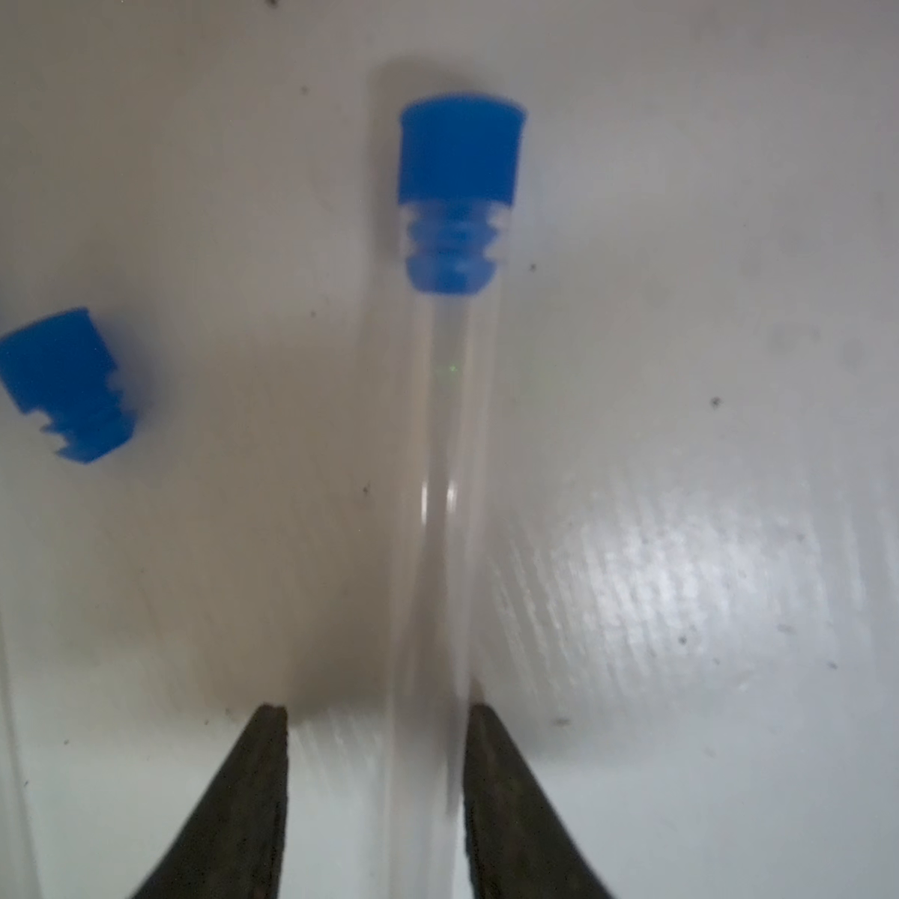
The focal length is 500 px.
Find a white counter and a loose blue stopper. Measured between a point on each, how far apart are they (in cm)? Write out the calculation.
White counter: pixel (786, 233), depth: about 6.8 cm
Loose blue stopper: pixel (58, 382), depth: about 7.7 cm
Offset in the image plane: about 10.6 cm
Depth offset = 7.7 - 6.8 = 0.9 cm
Total distance = sqrt(offset in the image plane^2 + depth offset^2) = sqrt(10.6^2 + 0.9^2) = 10.6 cm
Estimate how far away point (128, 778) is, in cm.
11.3
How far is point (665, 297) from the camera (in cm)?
7.3
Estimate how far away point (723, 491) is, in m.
0.078
